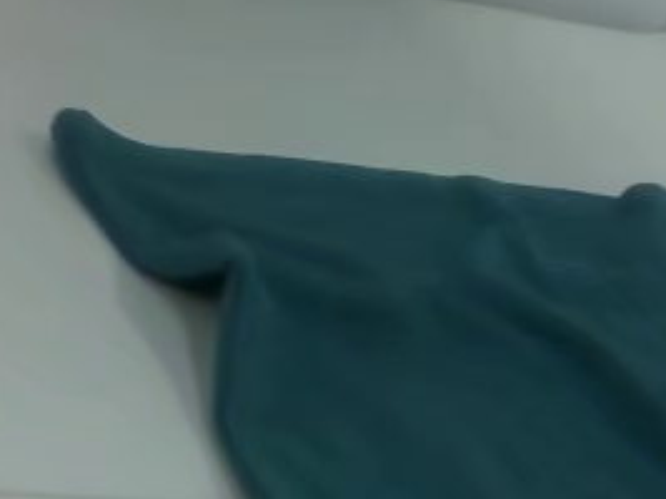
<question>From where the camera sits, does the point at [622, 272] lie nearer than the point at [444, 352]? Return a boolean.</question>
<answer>False</answer>
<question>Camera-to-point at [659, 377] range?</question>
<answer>About 21.0 inches.</answer>
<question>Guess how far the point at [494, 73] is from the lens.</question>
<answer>About 33.7 inches.</answer>
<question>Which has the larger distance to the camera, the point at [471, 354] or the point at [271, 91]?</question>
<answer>The point at [271, 91].</answer>
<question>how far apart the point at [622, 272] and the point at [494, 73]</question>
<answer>About 10.4 inches.</answer>
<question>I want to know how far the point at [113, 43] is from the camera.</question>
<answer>About 28.4 inches.</answer>
